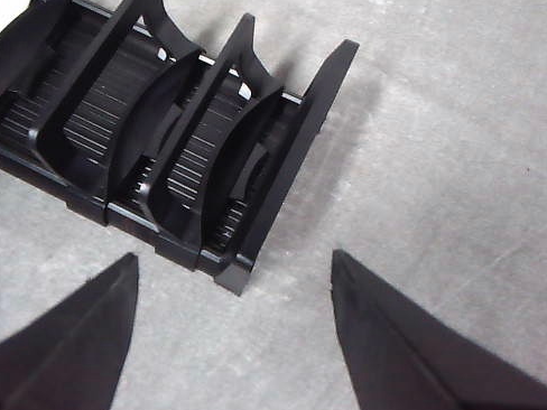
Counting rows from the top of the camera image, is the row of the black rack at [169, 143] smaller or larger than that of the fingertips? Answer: smaller
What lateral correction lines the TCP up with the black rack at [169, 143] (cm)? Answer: 2.8 left
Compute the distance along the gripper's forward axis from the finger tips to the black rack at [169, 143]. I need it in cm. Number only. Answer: 9.4
